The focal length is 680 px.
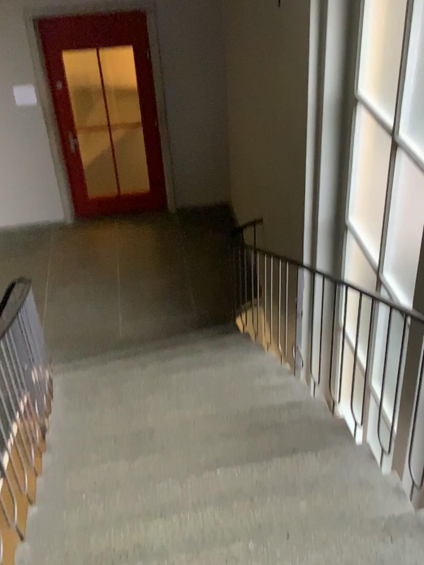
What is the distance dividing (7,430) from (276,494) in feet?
3.85

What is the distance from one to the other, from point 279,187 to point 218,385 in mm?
1475

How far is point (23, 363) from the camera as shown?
352cm

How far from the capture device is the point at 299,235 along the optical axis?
479 centimetres

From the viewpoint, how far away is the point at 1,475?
2779mm

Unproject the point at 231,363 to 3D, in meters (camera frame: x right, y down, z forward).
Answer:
(0.14, 0.57, 4.82)

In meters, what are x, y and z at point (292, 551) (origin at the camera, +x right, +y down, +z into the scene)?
(0.29, 0.97, 2.51)

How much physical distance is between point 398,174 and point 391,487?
1539 mm

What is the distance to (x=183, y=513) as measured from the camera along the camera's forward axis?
2.91m

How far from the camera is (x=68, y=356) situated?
4.97 metres

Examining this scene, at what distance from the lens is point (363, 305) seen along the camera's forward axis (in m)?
3.24

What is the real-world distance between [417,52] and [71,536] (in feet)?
8.30

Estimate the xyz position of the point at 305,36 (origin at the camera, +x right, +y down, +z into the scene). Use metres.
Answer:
(0.56, -1.48, 4.00)

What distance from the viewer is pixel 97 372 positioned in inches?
188

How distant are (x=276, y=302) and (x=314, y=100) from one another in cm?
142

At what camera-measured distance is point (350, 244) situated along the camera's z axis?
4.56m

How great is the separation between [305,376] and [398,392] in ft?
4.63

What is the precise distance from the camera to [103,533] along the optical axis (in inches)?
112
